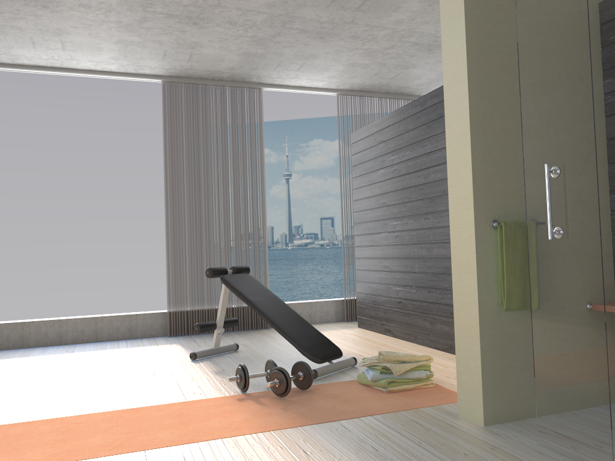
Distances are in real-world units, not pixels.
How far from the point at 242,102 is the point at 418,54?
1981 millimetres

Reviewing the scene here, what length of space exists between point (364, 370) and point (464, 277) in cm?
111

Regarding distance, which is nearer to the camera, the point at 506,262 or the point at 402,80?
the point at 506,262

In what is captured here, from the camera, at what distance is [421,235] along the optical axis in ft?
15.1

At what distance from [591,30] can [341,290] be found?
110 ft

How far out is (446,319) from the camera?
4277 millimetres

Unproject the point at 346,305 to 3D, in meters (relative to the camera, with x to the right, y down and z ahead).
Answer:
(0.47, 0.90, 6.38)

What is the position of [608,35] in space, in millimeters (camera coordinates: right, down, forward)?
(1058, -688, 1875)

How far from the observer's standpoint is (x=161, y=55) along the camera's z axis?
16.7 feet

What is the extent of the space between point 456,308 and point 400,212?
7.58 ft

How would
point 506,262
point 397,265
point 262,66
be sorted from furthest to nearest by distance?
1. point 262,66
2. point 397,265
3. point 506,262

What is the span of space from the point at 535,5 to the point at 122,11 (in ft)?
10.4

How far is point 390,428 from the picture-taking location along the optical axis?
252 cm

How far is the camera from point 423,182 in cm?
455

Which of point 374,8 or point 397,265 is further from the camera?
point 397,265

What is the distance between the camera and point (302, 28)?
15.0 feet

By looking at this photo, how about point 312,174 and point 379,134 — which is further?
point 312,174

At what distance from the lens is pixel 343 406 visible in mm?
2908

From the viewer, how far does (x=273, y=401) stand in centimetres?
304

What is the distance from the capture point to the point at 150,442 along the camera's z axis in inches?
96.1

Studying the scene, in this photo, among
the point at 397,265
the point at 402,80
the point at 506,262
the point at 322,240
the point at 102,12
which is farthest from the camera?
the point at 322,240

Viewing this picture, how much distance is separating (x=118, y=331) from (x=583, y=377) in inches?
182

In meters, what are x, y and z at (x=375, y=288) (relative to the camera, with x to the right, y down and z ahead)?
(0.69, 0.59, 5.42)
